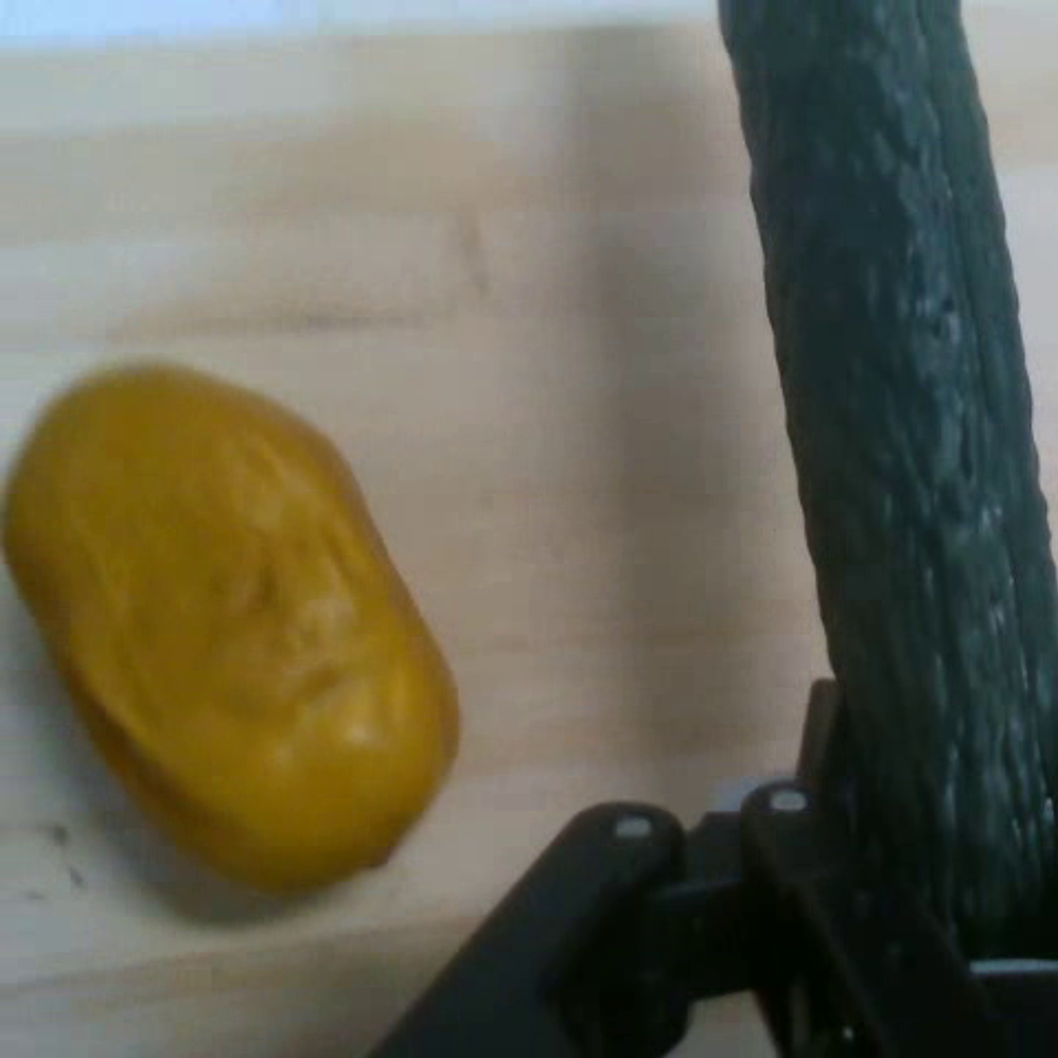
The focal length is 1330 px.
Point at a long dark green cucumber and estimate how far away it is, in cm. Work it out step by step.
Position in the image: (889, 276)
Endpoints: (802, 492), (1037, 454)
Size in the image = √((1037 − 802)² + (492 − 454)²) = 238 px
Real size ≈ 2.8 cm
Depth = focal length × real size ÷ size in the image = 1330 × 2.8 ÷ 238 = 15.6 cm
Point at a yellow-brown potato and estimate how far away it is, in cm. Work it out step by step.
Position in the image: (256, 673)
Endpoints: (105, 373), (354, 870)
Size in the image = √((354 − 105)² + (870 − 373)²) = 556 px
Real size ≈ 8.7 cm
Depth = focal length × real size ÷ size in the image = 1330 × 8.7 ÷ 556 = 20.8 cm
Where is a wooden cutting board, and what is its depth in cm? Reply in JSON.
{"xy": [472, 247], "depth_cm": 27.6}
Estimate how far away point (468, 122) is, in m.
0.28
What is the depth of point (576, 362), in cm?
27.2
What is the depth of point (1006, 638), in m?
0.15
